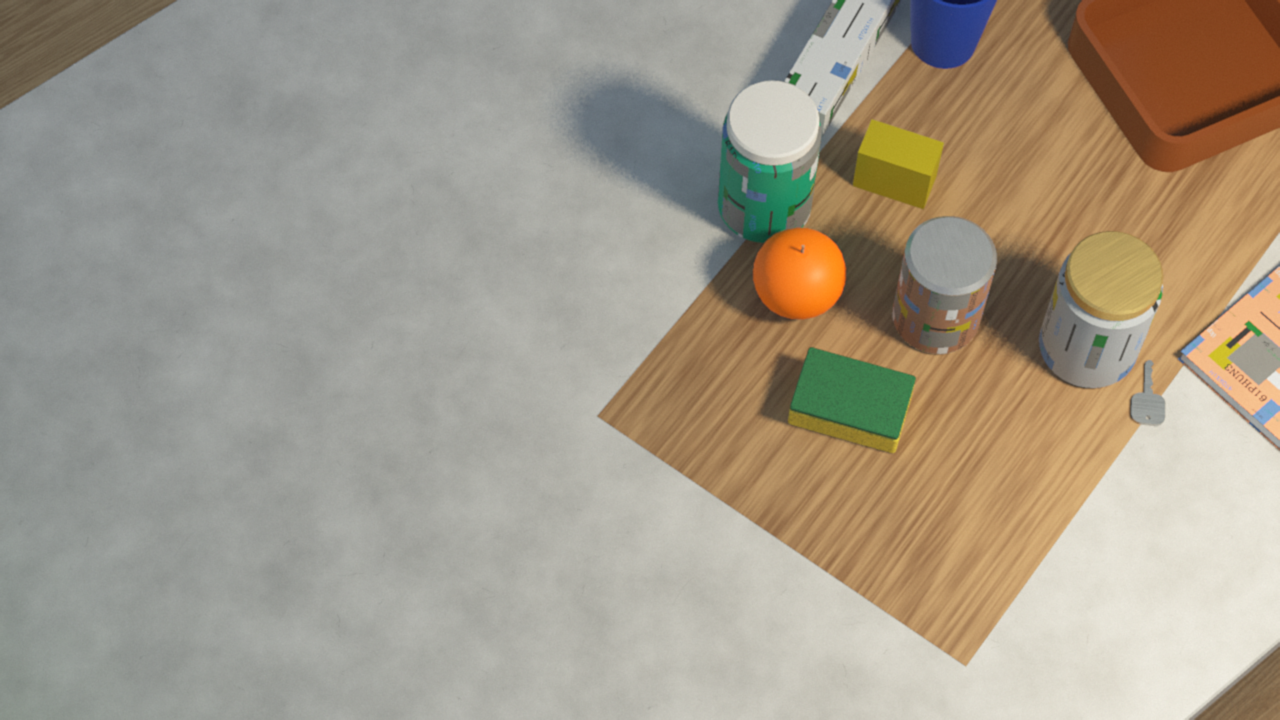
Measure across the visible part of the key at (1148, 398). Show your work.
True size ≈ 5.6 cm
Opposite edges: (1148, 360), (1148, 424)
Size in pixels = 424 - 360 = 64 px
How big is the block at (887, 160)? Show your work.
True size ≈ 7.0 cm
Opposite edges: (858, 151), (936, 176)
Size in pixels = sqrt((936 - 858)^2 + (176 - 151)^2) = 82 px
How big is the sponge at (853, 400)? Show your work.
True size ≈ 9.2 cm
Opposite edges: (797, 384), (905, 415)
Size in pixels = sqrt((905 - 797)^2 + (415 - 384)^2) = 112 px
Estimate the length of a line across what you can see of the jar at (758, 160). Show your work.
True size ≈ 7.8 cm
Opposite edges: (721, 158), (816, 165)
Size in pixels = sqrt((816 - 721)^2 + (165 - 158)^2) = 95 px
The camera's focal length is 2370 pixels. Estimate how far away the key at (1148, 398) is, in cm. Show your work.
Distance = focal length * true size / size in pixels = 2370 * 5.6 / 64 = 207.4 cm
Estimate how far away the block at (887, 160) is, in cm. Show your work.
Distance = focal length * true size / size in pixels = 2370 * 7.0 / 82 = 202.3 cm
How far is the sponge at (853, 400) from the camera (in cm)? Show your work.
Distance = focal length * true size / size in pixels = 2370 * 9.2 / 112 = 194.7 cm
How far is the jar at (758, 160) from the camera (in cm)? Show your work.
Distance = focal length * true size / size in pixels = 2370 * 7.8 / 95 = 194.6 cm
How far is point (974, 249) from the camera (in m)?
1.914
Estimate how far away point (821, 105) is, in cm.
206.3
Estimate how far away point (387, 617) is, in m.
1.883
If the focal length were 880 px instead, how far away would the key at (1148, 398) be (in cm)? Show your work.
Distance = focal length * true size / size in pixels = 880 * 5.6 / 64 = 77.0 cm
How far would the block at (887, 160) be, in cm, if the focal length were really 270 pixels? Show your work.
Distance = focal length * true size / size in pixels = 270 * 7.0 / 82 = 23.0 cm
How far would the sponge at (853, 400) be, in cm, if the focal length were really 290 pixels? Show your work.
Distance = focal length * true size / size in pixels = 290 * 9.2 / 112 = 23.8 cm
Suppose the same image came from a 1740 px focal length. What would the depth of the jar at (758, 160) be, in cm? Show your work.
Distance = focal length * true size / size in pixels = 1740 * 7.8 / 95 = 142.9 cm
